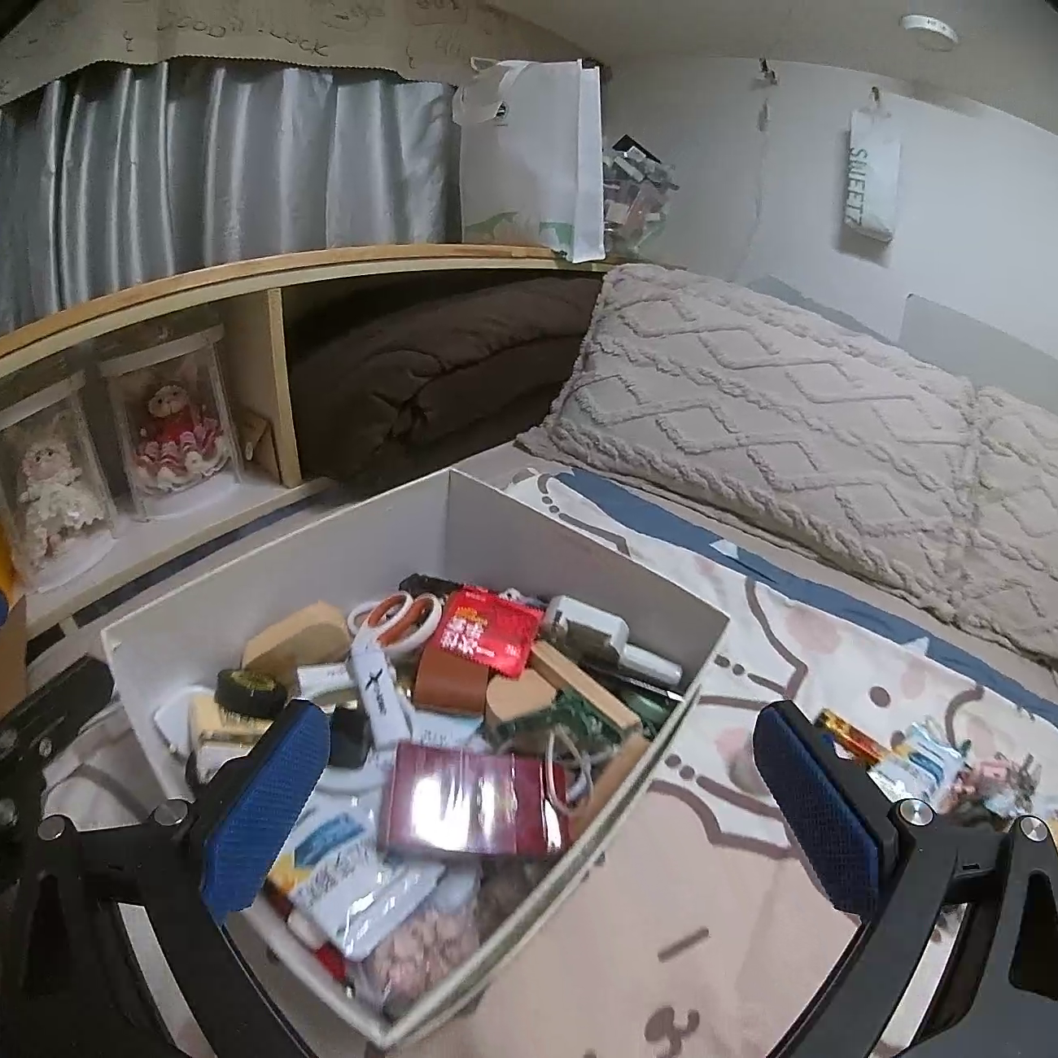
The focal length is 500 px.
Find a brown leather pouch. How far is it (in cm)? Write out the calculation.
Location: (447, 680)
Edges: (415, 672), (486, 691)
Apparent size = √((486 − 415)² + (691 − 672)²) = 73 px
Actual size ≈ 4.5 cm
Depth = focal length × actual size ÷ apparent size = 500 × 4.5 ÷ 73 = 30.8 cm
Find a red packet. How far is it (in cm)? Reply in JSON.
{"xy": [483, 630], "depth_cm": 33.6}
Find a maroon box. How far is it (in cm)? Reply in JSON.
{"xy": [469, 802], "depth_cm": 21.8}
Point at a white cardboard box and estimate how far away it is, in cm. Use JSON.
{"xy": [150, 642], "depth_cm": 23.4}
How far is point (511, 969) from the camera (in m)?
0.207
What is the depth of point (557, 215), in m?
0.676
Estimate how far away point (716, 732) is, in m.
0.364
